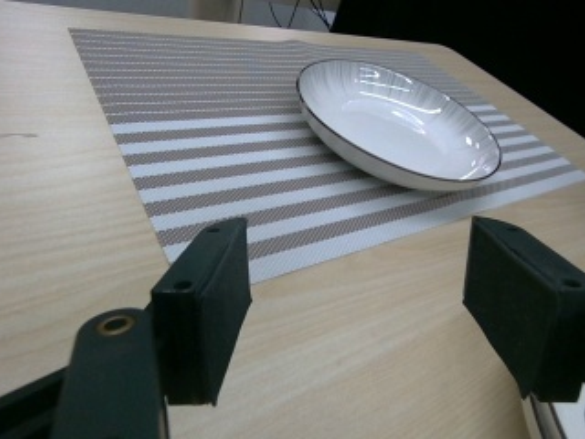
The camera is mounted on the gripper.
Where along the depth axis is pixel (245, 339), counting from the camera?
18.6 cm.

Where along the depth axis is pixel (265, 145), counting from the camera?
30.2 cm.

Where along the depth axis is pixel (304, 154), counting from the camera?
30.5 cm.

Where along the depth axis is pixel (580, 246), counting from the camera?
31.1 cm.

Where along the depth axis is pixel (154, 64), counting from the camera?
34.9 cm.

Where along the depth axis is pixel (372, 255), counting from the camera?
24.4 cm.

Estimate the camera's range to pixel (448, 233).
27.9 cm.

How far does pixel (372, 255) sit from pixel (154, 64)?
25.0 cm.

